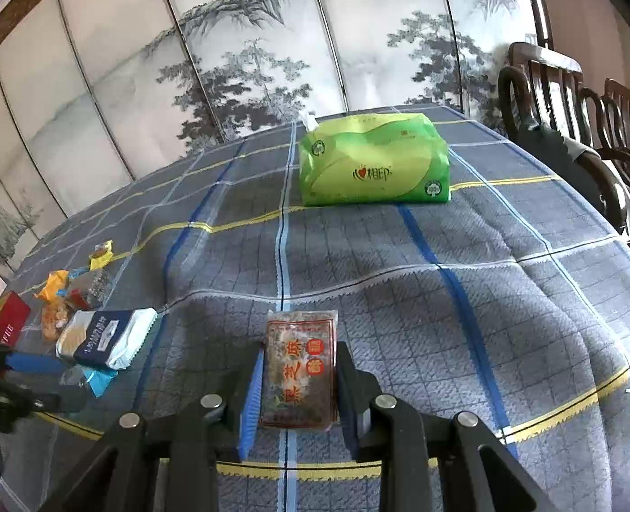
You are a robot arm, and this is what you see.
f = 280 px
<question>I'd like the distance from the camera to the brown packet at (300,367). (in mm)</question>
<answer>102 millimetres</answer>
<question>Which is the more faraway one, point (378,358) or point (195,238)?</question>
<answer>point (195,238)</answer>
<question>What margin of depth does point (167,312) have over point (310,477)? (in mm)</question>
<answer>92 millimetres</answer>
